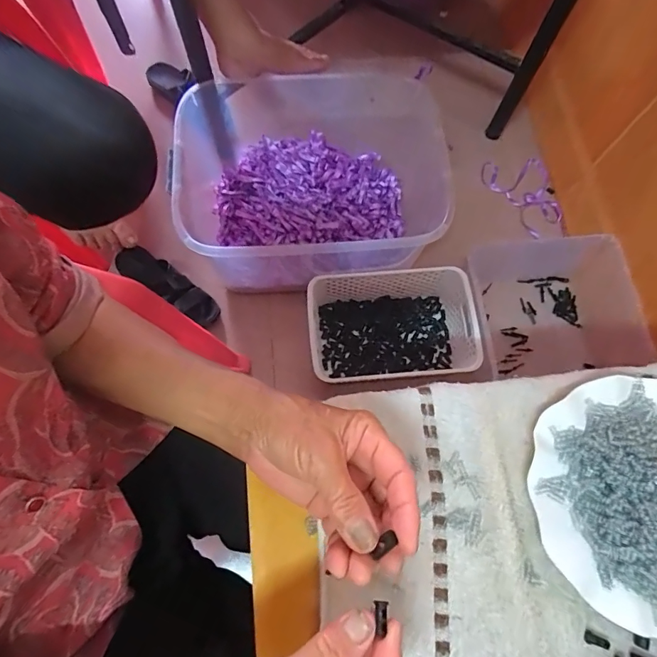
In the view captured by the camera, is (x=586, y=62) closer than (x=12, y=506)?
No

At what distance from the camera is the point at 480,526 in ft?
1.114

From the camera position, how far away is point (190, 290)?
0.868 metres

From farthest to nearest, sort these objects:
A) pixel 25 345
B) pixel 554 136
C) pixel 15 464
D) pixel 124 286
pixel 554 136 > pixel 124 286 > pixel 15 464 > pixel 25 345

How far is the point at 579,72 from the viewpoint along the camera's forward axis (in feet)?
2.933

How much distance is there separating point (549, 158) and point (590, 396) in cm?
86.6

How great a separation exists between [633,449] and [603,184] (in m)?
0.866

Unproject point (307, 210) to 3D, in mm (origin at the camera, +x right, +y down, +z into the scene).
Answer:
(-41, -233, 850)

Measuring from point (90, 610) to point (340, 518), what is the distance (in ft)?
0.816

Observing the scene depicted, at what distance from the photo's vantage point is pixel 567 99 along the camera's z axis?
37.09 inches

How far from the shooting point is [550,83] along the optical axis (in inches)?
36.98

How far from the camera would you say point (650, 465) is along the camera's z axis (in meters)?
0.323

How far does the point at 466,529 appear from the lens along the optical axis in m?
0.340

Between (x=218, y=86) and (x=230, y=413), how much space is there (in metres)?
0.733

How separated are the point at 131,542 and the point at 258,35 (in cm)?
80.7

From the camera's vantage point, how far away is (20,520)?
0.958ft

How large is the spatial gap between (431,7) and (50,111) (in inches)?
39.68

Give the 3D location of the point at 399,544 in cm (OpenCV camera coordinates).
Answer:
(4.1, 12.4, 24.8)

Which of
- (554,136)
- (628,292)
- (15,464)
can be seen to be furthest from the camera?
(554,136)

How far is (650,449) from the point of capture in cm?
33.3

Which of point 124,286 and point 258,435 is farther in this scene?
point 124,286

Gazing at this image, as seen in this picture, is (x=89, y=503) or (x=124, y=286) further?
(x=124, y=286)

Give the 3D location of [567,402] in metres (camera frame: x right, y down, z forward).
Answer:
(0.200, 0.061, 0.360)
